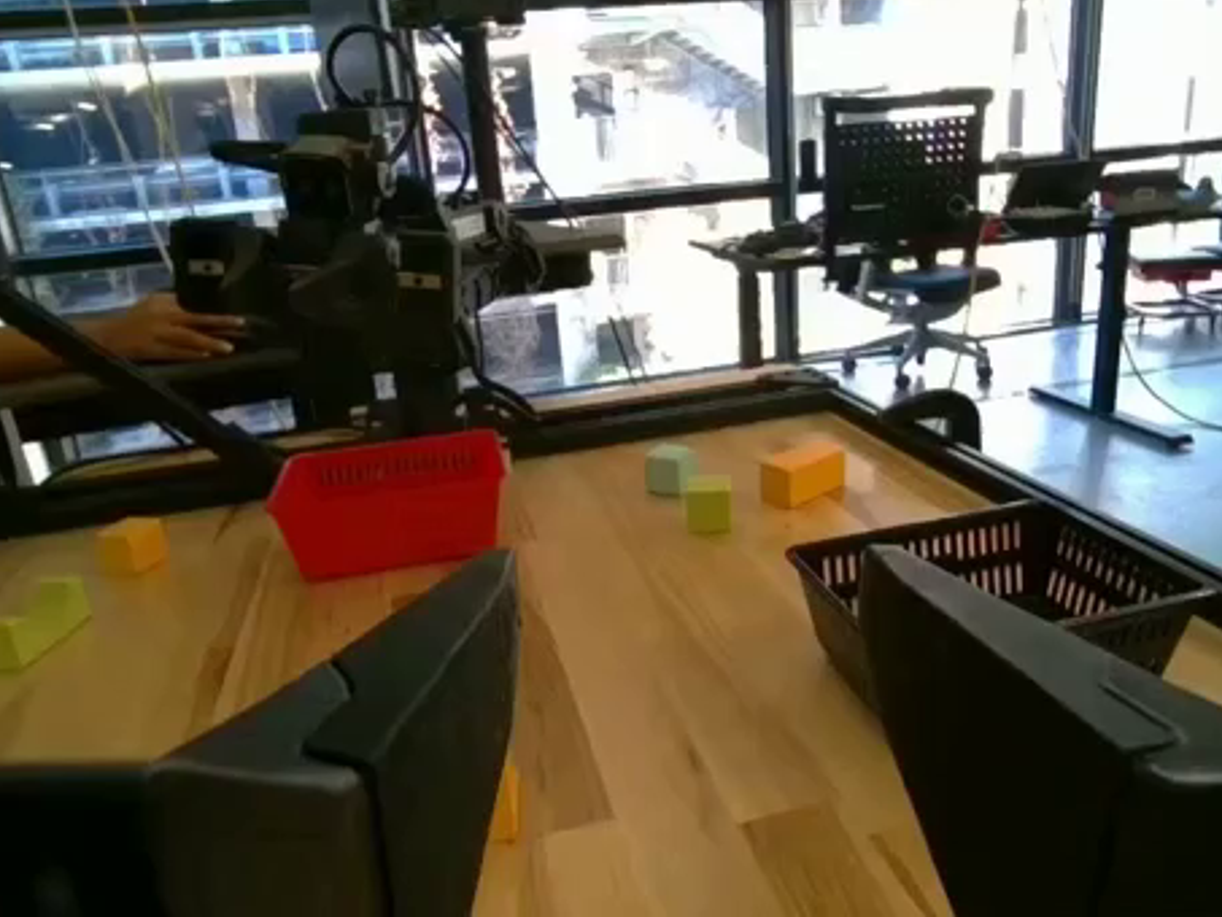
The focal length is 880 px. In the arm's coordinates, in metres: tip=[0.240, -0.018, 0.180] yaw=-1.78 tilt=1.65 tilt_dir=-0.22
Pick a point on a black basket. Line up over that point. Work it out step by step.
Black basket: pixel (1037, 556)
Where the gripper would land: below the image
Error right in the image: about 0.200 m
Error up in the image: about 0.333 m
Image right, in the arm's axes = (cos(yaw), sin(yaw)) = (cos(-1.78), sin(-1.78)) = (-0.208, -0.978)
Image up, in the arm's axes = (-sin(yaw), cos(yaw)) = (0.978, -0.208)
Move = error right * image right + error up * image up = 0.200 * (-0.208, -0.978) + 0.333 * (0.978, -0.208) = (0.284, -0.265) m
Goal = tip + move = (0.240, -0.018) + (0.284, -0.265) = (0.524, -0.283) m
Distance to move = sqrt(0.284^2 + (-0.265)^2) = 0.388 m
Lined up to begin with (within 0.02 m)? 0.388 >= 0.02, so no
